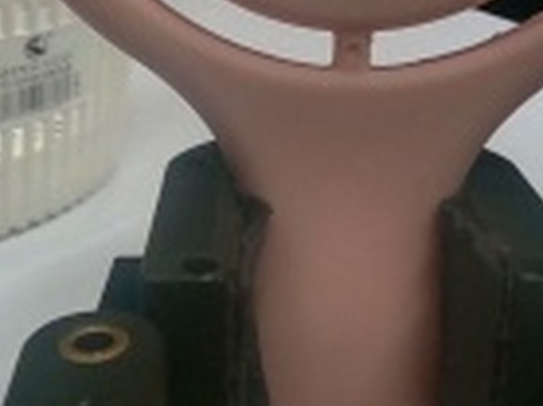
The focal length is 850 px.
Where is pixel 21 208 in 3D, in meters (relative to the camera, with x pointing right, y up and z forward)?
(-0.084, -0.002, 0.283)

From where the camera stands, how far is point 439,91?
0.08 m

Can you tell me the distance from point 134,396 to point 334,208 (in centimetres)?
3.2

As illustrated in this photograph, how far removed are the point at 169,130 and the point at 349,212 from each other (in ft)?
0.96

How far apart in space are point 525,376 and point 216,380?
0.03 m

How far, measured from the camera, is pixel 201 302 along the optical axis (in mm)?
75

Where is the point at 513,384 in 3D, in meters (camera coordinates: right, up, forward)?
(0.021, -0.016, 0.076)

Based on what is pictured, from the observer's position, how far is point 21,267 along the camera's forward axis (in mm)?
274

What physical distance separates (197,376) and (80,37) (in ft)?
0.69

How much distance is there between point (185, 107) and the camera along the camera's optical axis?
39.9cm

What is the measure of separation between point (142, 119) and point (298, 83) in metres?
0.31

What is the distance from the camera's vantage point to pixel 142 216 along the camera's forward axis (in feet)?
1.01

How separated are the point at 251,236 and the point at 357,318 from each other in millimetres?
16

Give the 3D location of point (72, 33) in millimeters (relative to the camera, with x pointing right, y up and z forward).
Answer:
(-62, 53, 263)

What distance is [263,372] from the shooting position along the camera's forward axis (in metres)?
0.09

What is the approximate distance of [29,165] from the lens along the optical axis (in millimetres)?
277

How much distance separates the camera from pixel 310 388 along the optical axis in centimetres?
9.5

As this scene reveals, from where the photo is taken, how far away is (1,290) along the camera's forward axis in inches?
10.33
